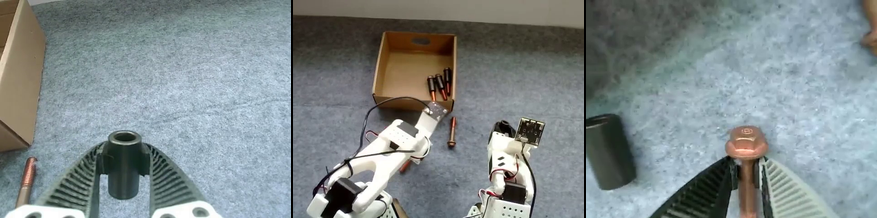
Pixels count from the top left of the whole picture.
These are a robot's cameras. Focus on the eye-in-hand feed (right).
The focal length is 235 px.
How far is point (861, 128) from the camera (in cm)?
12.1
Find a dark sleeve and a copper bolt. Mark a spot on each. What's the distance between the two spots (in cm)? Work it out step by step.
Dark sleeve: pixel (609, 150), depth ≈ 11.5 cm
Copper bolt: pixel (747, 176), depth ≈ 12.0 cm
Difference across the image ≈ 6.9 cm
Depth difference = 12.0 − 11.5 = 0.5 cm
Straight-line distance = √(difference across the image² + depth difference²) = √(6.9² + 0.5²) = 6.9 cm
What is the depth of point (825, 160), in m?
0.128
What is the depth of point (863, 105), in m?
0.116
